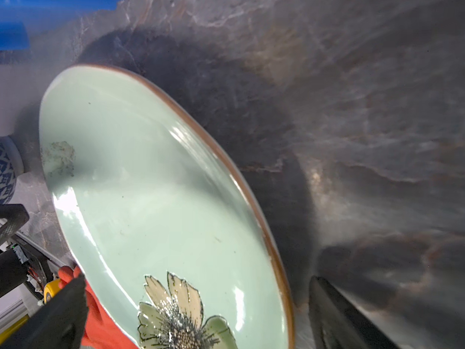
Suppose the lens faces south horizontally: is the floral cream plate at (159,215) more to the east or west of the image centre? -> east
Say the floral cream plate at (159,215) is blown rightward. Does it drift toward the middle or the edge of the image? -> the middle
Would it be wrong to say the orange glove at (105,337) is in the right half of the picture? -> yes
